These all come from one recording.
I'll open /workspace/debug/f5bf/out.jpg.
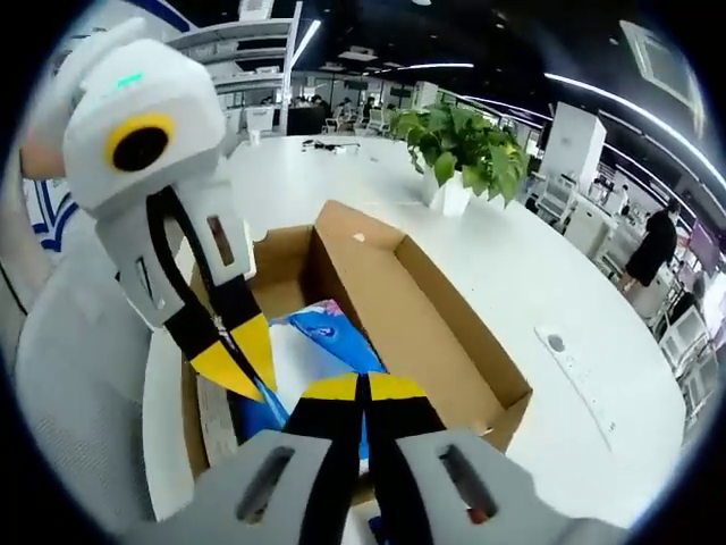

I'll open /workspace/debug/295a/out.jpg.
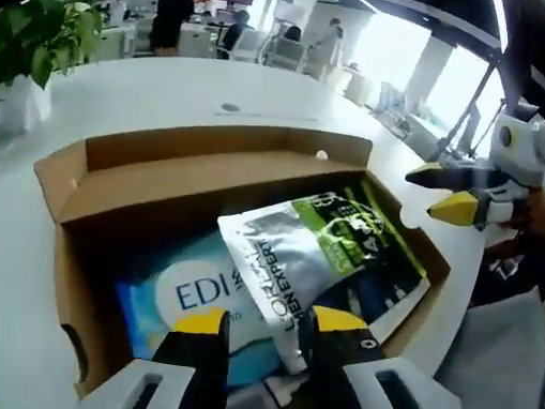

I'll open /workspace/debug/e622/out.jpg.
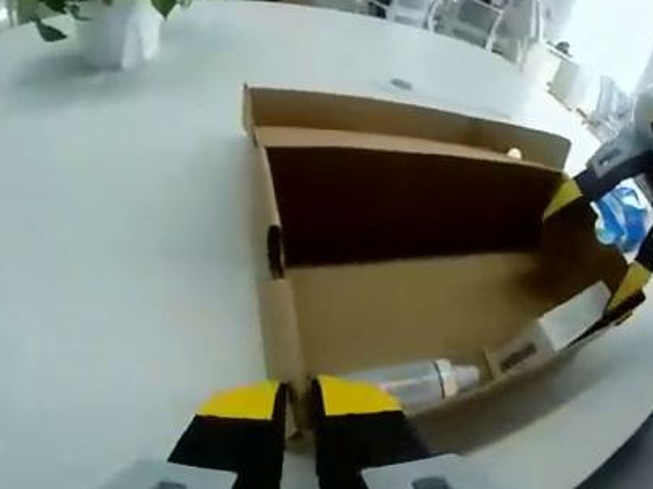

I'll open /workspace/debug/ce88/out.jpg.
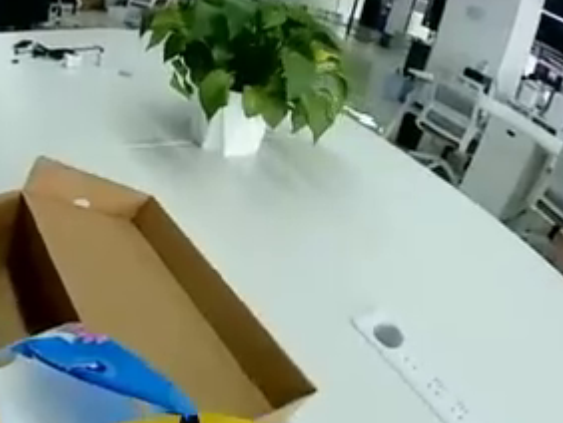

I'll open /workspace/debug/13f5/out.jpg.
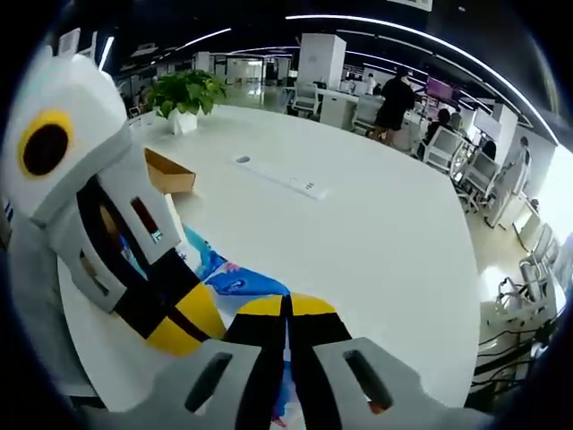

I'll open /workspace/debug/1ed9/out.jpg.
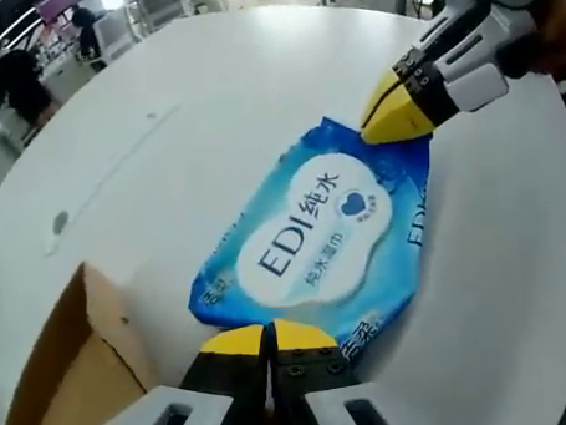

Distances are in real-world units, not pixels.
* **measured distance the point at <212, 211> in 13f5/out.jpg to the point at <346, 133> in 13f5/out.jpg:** 29.0 in
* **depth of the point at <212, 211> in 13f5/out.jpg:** 13.6 in
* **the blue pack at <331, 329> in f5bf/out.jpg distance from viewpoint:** 6.3 in
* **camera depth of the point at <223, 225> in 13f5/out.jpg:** 12.7 in
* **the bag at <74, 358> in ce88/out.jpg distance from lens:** 4.7 in
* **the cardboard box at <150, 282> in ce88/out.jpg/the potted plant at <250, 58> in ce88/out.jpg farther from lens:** the potted plant
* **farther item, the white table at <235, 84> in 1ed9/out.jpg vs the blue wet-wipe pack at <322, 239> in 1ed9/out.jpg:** the white table
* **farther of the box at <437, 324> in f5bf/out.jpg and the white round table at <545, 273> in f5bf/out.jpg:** the white round table
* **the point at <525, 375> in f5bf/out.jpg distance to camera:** 9.9 in
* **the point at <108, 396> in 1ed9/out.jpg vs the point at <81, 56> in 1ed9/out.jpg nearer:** the point at <108, 396> in 1ed9/out.jpg
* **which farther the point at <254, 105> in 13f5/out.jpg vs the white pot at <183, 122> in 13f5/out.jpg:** the point at <254, 105> in 13f5/out.jpg
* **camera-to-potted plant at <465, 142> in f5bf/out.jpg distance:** 17.7 in
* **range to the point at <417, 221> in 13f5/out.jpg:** 14.7 in
